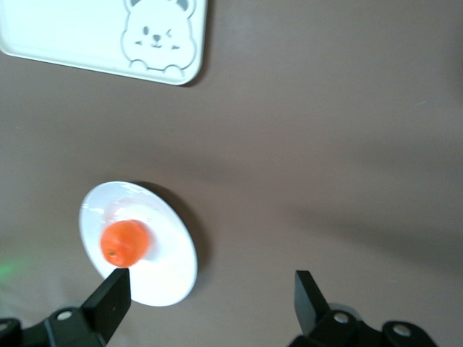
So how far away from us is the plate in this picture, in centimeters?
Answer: 46.6 cm
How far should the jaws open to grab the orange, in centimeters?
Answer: 7.5 cm
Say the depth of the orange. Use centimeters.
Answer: 42.2 cm
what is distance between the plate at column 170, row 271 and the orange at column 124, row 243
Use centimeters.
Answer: 9.3 cm
